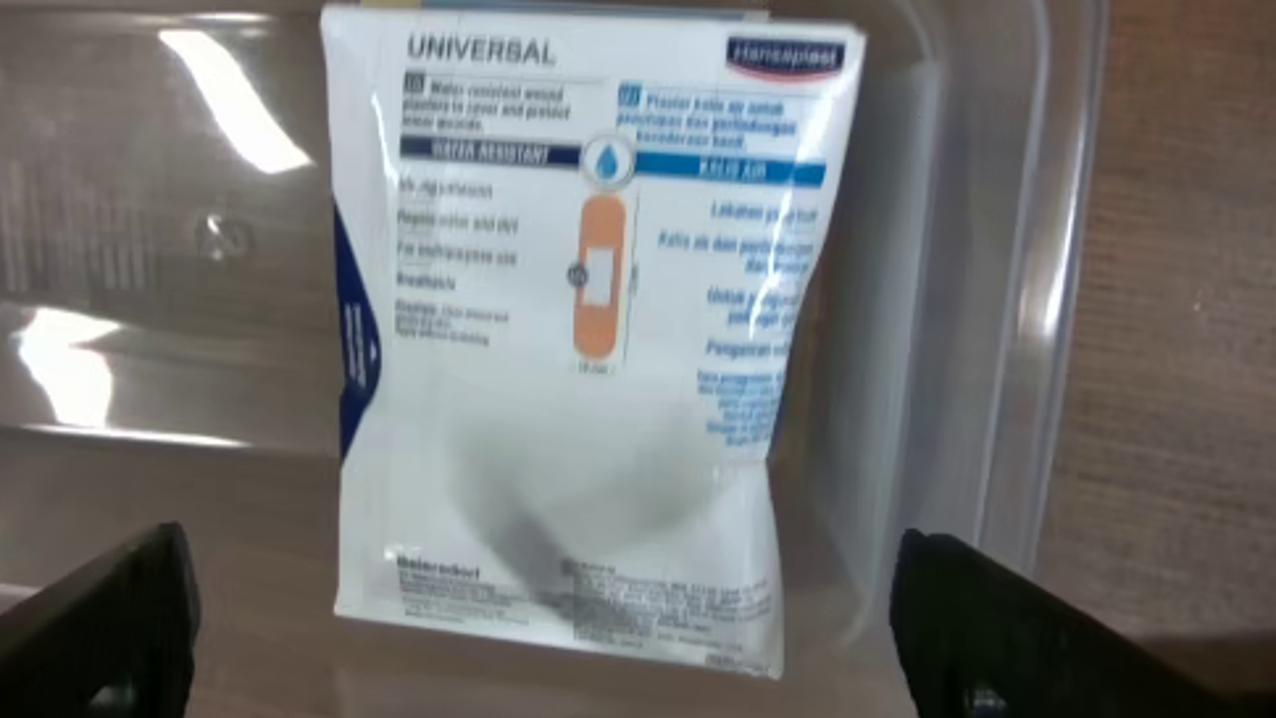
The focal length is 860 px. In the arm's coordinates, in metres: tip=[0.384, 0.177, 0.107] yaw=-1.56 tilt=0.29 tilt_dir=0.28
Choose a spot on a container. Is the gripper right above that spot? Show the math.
Container: at (38, 351)
Where the gripper would land: (586, 445)
Gap right in the image ≈ -0.153 m
Gap up in the image ≈ -0.011 m (measured parallel to the ground, though from here the point appears above the landing spot)
Image right, in the arm's axes = (cos(yaw), sin(yaw)) = (cos(-1.56), sin(-1.56)) = (0.011, -1.000)
Image up, in the arm's axes = (-sin(yaw), cos(yaw)) = (1.000, 0.011)
Move = gap right * image right + gap up * image up = -0.153 * (0.011, -1.000) + (-0.011) * (1.000, 0.011) = (-0.013, 0.153) m
Goal = tip + move = (0.384, 0.177) + (-0.013, 0.153) = (0.371, 0.330) m
Distance to move = sqrt((-0.013)^2 + 0.153^2) = 0.154 m
Lined up (within 0.02 m)? 0.154 >= 0.02, so no
